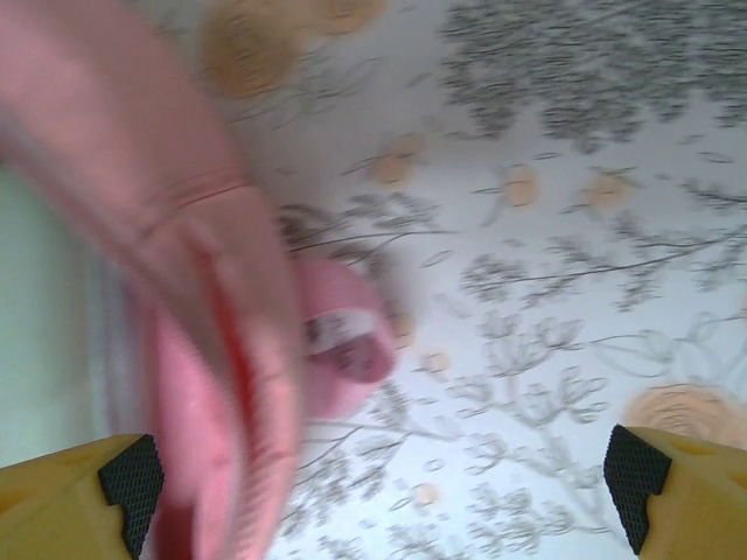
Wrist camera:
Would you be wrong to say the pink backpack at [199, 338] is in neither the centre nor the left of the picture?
yes
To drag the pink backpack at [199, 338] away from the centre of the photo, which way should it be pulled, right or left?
left
